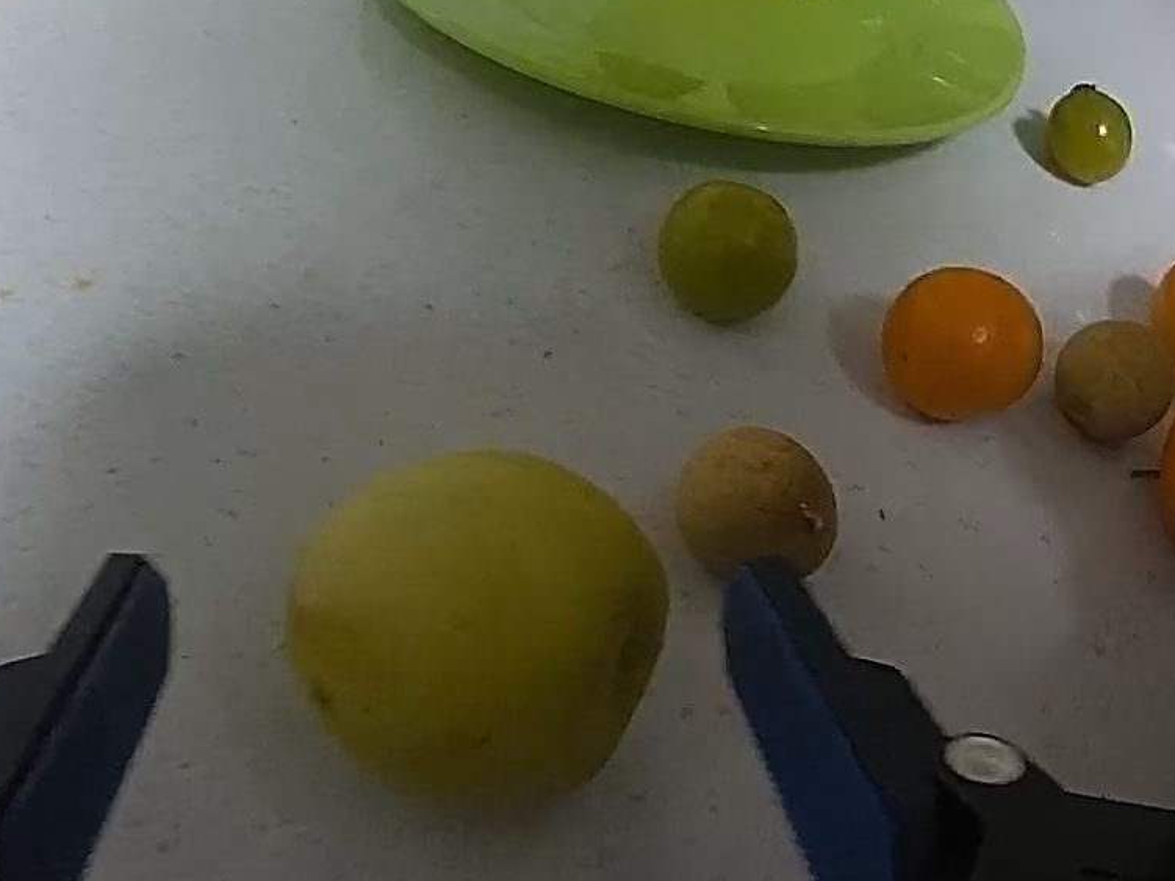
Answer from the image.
Question: Estimate the distance that separates the large yellow-green fruit at <477, 609> and the green fruit at <731, 235>.
(A) 0.108 metres
(B) 0.156 metres
(C) 0.075 metres
(D) 0.225 metres
Answer: (A) 0.108 metres

Question: need width of the large yellow-green fruit at <477, 609>
(A) 0.399 metres
(B) 0.196 metres
(C) 0.096 metres
(D) 0.047 metres
Answer: (D) 0.047 metres

Question: I need the width of the green fruit at <731, 235>.
(A) 0.049 metres
(B) 0.029 metres
(C) 0.010 metres
(D) 0.017 metres
Answer: (B) 0.029 metres

Question: Which lies at the greater depth: the green fruit at <731, 235> or the large yellow-green fruit at <477, 609>?
(A) the large yellow-green fruit
(B) the green fruit
Answer: (B) the green fruit

